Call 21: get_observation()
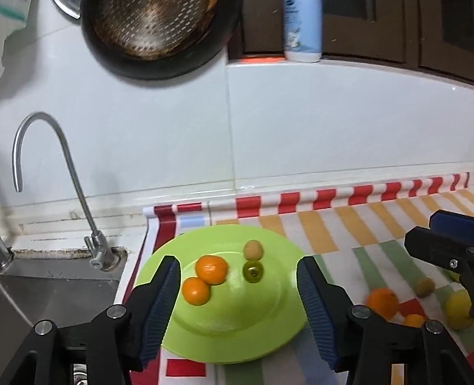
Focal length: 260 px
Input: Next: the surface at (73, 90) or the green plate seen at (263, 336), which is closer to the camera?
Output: green plate seen at (263, 336)
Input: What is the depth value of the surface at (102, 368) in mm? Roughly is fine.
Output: 51
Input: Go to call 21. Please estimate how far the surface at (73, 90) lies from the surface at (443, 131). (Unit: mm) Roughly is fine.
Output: 700
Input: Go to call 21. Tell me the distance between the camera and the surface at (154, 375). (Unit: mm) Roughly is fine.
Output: 207
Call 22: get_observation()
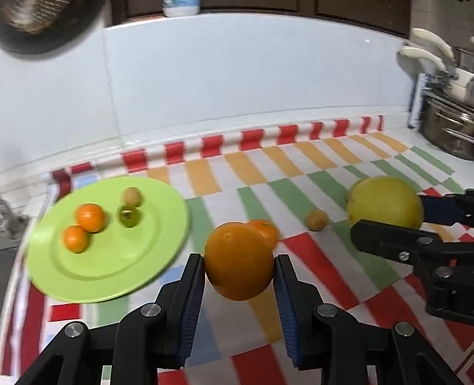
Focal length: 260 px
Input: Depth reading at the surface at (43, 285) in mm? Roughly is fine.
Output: 208
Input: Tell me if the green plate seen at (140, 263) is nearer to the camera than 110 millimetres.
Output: no
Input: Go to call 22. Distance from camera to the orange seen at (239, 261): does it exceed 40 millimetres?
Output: yes
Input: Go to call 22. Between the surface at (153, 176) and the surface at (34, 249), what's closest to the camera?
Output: surface at (34, 249)
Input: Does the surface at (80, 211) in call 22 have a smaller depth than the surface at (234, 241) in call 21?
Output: yes
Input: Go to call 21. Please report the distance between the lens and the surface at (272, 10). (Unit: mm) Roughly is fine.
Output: 360
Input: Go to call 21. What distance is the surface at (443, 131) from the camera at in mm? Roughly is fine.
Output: 421
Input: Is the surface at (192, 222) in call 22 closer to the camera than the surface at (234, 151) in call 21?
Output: yes
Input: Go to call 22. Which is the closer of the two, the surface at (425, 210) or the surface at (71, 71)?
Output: surface at (425, 210)
